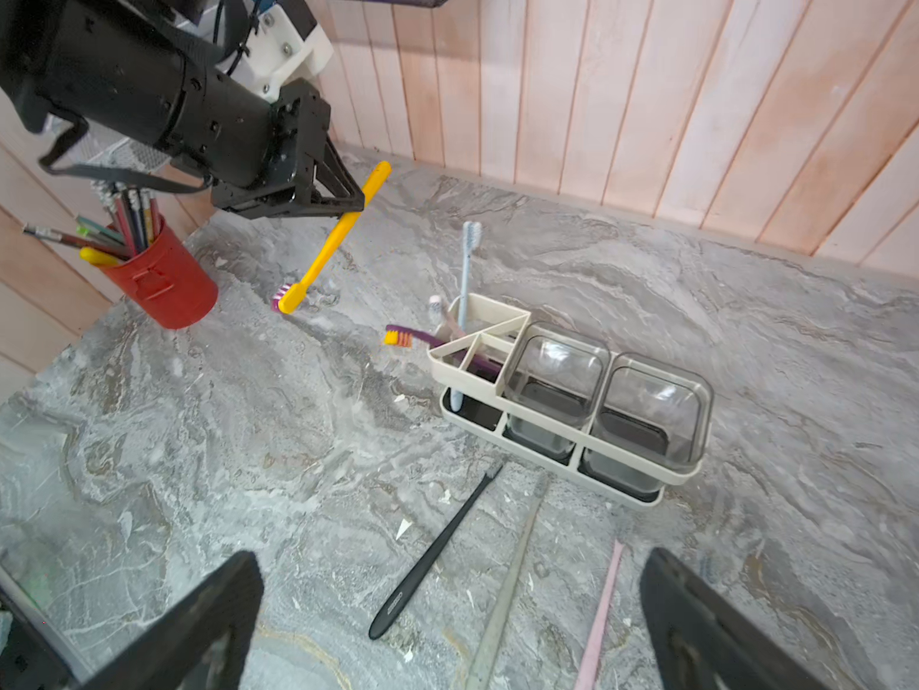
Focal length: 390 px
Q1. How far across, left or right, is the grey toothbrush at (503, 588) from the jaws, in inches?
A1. 1.7 in right

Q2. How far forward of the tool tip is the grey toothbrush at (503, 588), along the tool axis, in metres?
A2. 0.162 m

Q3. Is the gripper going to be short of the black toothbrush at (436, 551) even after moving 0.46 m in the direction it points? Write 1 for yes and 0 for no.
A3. 0

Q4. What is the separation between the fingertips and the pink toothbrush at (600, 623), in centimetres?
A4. 30.8 cm

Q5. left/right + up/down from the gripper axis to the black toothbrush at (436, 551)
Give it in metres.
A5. 0.018 m left; 0.237 m down

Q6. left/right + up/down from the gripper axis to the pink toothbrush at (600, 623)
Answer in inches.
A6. 4.7 in right; 9.8 in down

